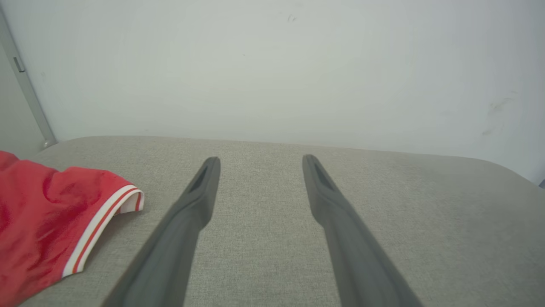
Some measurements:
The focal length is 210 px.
Prompt: Please verify whether the lens is less than 410 mm from the spot at pixel (61,233). (Y/N)
Response: Y

Prompt: What's the distance from my viewpoint to the spot at pixel (408,65) (mm)? Leave out the unit.
Response: 556

Prompt: Is the spot at pixel (94,110) more in the foreground than the spot at pixel (425,244)? (Y/N)
Response: N

Prompt: Estimate how far from the lens the spot at pixel (498,188) is. (in mm) Leave out the unit.
Response: 399

Prompt: Can you tell me which is farther away, the spot at pixel (307,94) or the spot at pixel (494,151)?
Response: spot at pixel (494,151)

Prompt: what's the real distance the spot at pixel (408,65) to the spot at pixel (94,110)
(in mm) Leave out the unit.
Response: 863

Prompt: How far is it from the spot at pixel (307,94) over to the spot at pixel (61,233) (mm)? Leave out the unit.
Response: 540

